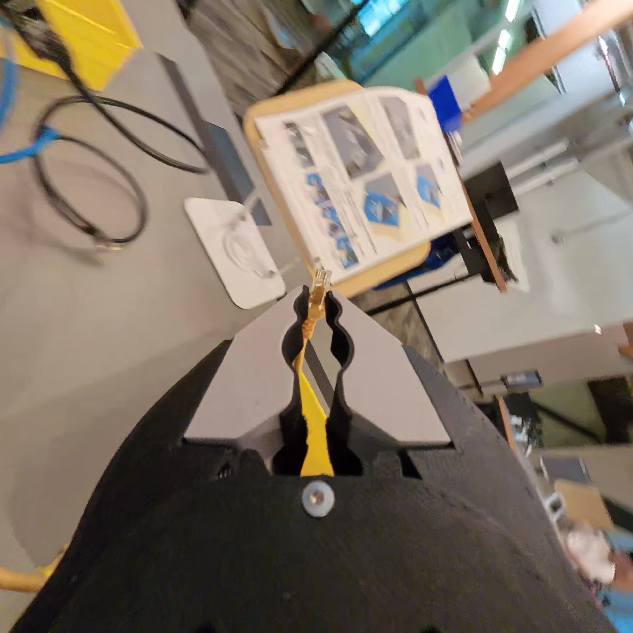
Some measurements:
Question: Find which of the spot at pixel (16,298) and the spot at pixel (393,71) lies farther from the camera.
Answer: the spot at pixel (393,71)

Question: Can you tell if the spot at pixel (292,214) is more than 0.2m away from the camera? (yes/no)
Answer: yes

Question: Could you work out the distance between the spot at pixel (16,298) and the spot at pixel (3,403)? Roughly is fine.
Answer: ~0.1m

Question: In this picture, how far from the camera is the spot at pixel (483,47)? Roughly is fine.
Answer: ~2.9m

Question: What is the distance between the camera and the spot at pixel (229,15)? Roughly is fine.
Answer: ~2.6m

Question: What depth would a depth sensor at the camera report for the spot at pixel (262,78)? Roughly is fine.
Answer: ~2.7m

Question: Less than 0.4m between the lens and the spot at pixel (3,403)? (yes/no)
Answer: yes

